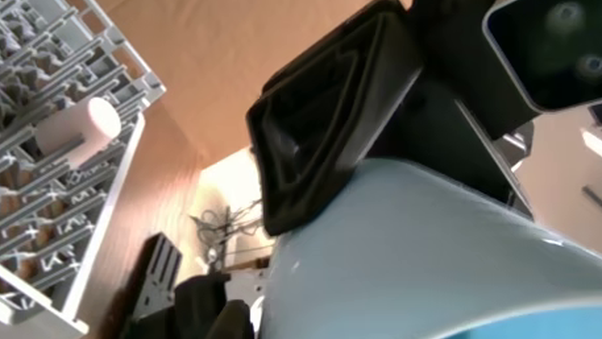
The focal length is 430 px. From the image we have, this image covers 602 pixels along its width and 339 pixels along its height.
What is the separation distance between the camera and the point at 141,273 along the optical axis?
0.624 meters

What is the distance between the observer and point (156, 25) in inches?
33.53

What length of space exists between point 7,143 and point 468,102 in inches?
18.27

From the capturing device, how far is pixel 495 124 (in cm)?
17.2

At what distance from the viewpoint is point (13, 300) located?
0.345 metres

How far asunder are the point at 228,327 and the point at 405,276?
0.111ft

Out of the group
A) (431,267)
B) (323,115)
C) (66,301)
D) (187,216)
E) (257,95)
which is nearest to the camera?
(431,267)

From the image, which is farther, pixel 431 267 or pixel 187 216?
pixel 187 216

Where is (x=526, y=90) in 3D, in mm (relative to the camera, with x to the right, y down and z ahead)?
(76, -27, 152)

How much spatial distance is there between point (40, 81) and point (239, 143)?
48.9cm

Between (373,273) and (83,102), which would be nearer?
(373,273)

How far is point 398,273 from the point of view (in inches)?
2.51

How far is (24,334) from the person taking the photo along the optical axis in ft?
1.161

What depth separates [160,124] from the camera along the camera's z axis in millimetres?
890

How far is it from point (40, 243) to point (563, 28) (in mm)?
521

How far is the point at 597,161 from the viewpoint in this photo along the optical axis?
3.180 metres

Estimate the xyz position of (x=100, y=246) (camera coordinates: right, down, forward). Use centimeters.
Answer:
(-27.8, 10.6, 56.9)

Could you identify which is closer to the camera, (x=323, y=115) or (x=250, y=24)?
(x=323, y=115)

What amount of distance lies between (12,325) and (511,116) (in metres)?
0.404

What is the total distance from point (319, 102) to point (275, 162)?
0.027m

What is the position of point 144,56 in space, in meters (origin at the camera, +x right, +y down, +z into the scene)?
(-0.335, -0.241, 0.881)

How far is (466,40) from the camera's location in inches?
6.08

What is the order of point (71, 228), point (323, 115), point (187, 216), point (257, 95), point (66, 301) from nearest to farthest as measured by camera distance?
point (323, 115) < point (66, 301) < point (71, 228) < point (187, 216) < point (257, 95)
